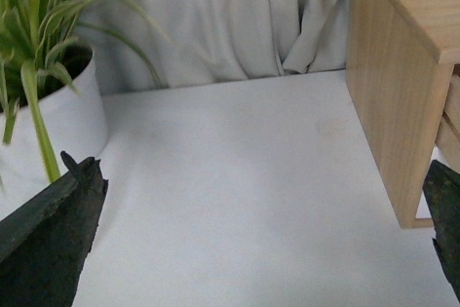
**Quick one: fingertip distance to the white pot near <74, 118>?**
about 17 in

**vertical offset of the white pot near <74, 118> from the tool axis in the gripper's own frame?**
down by 7 in

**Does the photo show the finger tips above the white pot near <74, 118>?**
no

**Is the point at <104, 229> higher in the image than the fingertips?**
no

